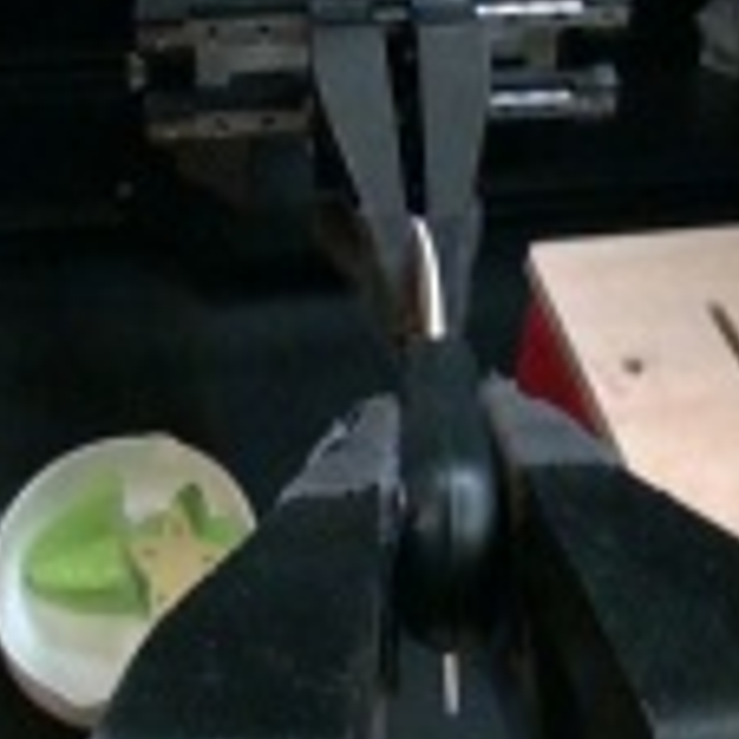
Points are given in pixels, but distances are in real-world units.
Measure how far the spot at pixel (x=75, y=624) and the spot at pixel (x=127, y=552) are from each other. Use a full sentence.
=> The straight-line distance between the spot at pixel (x=75, y=624) and the spot at pixel (x=127, y=552) is 0.034 meters.
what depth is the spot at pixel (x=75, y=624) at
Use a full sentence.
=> The camera sees the spot at pixel (x=75, y=624) at a depth of 0.461 meters.
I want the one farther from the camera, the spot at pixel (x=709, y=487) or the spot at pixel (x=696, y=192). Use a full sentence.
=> When the spot at pixel (x=709, y=487) and the spot at pixel (x=696, y=192) are compared by camera distance, the farther is the spot at pixel (x=696, y=192).
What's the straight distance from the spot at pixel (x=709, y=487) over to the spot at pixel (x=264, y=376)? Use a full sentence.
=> As the crow flies, the spot at pixel (x=709, y=487) to the spot at pixel (x=264, y=376) is 0.292 meters.
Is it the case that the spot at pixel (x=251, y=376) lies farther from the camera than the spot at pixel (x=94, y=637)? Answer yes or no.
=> yes
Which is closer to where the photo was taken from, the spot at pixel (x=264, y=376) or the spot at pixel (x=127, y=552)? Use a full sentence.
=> Comparing the spot at pixel (x=264, y=376) with the spot at pixel (x=127, y=552), the nearer to the camera is the spot at pixel (x=127, y=552).
